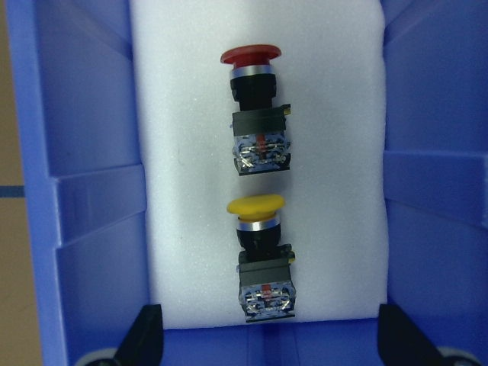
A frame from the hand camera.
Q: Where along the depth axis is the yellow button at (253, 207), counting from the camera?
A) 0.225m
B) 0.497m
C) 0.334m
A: A)
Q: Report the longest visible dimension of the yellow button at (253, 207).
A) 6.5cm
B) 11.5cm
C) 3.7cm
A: C)
